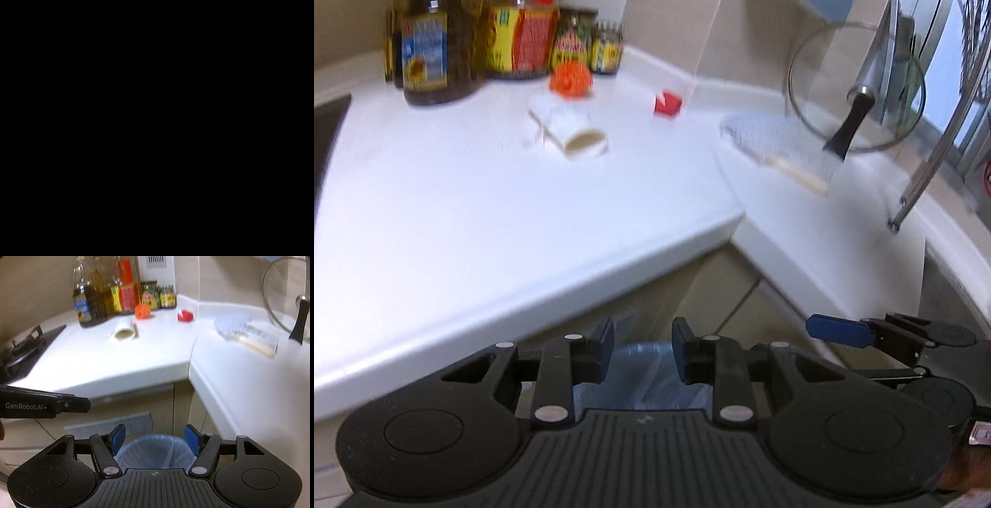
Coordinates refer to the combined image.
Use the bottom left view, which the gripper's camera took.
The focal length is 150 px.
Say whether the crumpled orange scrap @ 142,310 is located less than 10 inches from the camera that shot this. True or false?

False.

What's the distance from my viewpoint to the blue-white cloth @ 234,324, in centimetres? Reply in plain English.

The blue-white cloth @ 234,324 sits 33.1 centimetres from the camera.

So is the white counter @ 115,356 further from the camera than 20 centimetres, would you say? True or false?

True.

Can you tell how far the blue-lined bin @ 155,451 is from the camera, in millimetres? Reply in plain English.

The estimated depth of the blue-lined bin @ 155,451 from the camera is 424 millimetres.

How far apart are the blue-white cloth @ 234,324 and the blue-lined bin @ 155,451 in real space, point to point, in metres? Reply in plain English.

In the real scene, the blue-white cloth @ 234,324 and the blue-lined bin @ 155,451 are separated by 0.421 metres, point to point.

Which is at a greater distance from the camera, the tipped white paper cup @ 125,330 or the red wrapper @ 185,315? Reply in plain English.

Between the tipped white paper cup @ 125,330 and the red wrapper @ 185,315, the one lying at greater depth is the red wrapper.

